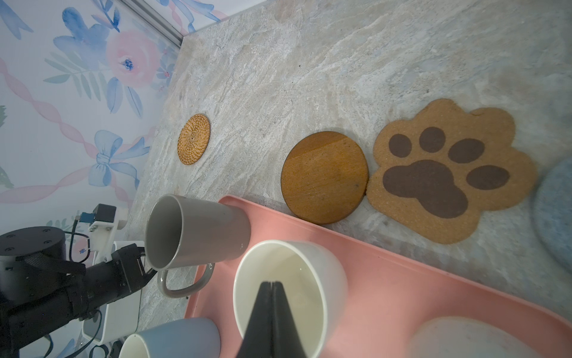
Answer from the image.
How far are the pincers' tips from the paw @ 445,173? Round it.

~8 inches.

